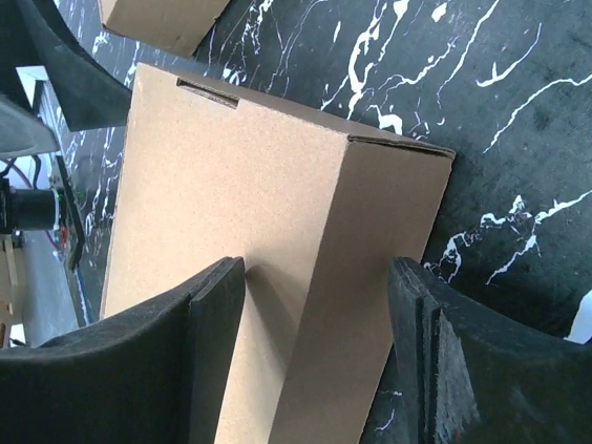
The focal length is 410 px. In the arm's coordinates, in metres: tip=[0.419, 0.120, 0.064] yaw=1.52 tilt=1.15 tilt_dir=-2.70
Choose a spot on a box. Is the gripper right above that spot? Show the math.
Box: pixel (164, 4)
Where the gripper would land: (314, 264)
Offset right in the image ~ -0.155 m
Offset up in the image ~ 0.164 m
Image right, in the arm's axes = (cos(yaw), sin(yaw)) = (cos(1.52), sin(1.52)) = (0.051, 0.999)
Image up, in the arm's axes = (-sin(yaw), cos(yaw)) = (-0.999, 0.051)
Move = offset right * image right + offset up * image up = -0.155 * (0.051, 0.999) + 0.164 * (-0.999, 0.051) = (-0.172, -0.146) m
Target = tip + move = (0.419, 0.120) + (-0.172, -0.146) = (0.247, -0.026) m
Length of the move = sqrt((-0.172)**2 + (-0.146)**2) = 0.226 m
Lined up (within 0.02 m)? 0.226 >= 0.02, so no
